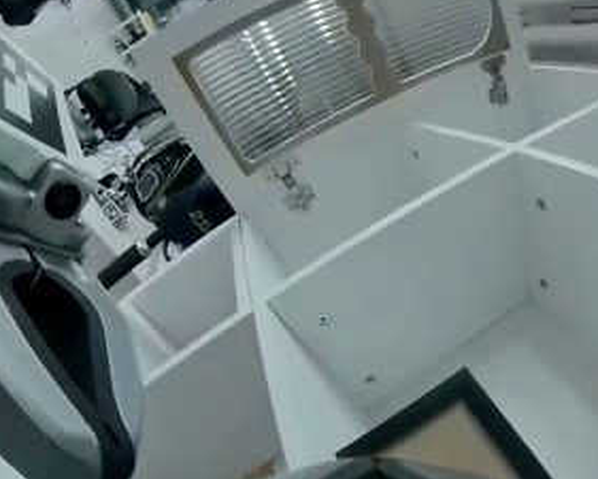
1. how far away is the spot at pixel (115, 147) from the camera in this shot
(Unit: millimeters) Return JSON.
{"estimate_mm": 1570}
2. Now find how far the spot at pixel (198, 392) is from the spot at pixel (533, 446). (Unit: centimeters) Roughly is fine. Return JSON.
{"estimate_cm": 39}
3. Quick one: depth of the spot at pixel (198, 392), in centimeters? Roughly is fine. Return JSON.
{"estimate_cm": 34}
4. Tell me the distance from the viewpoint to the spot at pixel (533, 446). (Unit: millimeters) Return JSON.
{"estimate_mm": 248}
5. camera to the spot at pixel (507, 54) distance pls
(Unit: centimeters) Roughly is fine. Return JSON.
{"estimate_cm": 54}
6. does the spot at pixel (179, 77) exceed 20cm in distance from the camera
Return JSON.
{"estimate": true}
